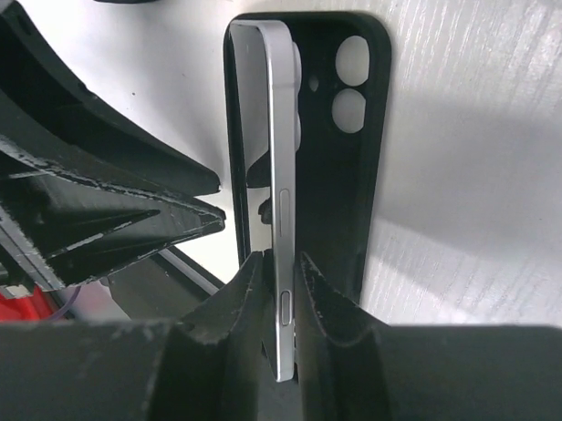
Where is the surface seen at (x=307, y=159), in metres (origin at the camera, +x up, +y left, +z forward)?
(0.021, -0.011, 0.149)

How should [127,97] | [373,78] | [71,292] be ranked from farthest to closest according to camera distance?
[71,292] > [127,97] > [373,78]

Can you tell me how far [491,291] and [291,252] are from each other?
7.1 centimetres

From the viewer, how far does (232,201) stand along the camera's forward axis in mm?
209

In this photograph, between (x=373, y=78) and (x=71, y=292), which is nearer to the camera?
(x=373, y=78)

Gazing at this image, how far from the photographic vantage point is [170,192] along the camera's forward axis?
16.1 centimetres

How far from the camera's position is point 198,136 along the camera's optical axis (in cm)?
20.9

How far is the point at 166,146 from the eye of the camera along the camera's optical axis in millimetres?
181

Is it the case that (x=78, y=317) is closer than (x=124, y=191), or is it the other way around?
(x=124, y=191)

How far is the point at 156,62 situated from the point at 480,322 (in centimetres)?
21.2

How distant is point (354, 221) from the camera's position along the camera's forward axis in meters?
0.147

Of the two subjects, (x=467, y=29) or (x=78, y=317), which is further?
(x=78, y=317)

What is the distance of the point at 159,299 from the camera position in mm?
336

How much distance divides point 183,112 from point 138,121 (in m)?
0.060

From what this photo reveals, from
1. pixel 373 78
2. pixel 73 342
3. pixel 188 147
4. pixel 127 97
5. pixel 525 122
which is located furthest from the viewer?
pixel 127 97

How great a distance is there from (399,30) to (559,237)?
8.0cm

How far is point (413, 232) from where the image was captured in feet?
0.441

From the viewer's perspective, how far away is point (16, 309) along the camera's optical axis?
69.8cm

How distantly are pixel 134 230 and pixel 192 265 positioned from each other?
11.3cm

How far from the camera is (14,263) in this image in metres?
0.147

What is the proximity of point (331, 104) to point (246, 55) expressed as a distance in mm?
40

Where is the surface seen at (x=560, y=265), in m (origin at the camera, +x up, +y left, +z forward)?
(-0.017, -0.084, 0.105)

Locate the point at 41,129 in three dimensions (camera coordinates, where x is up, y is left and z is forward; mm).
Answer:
(28, 83, 123)
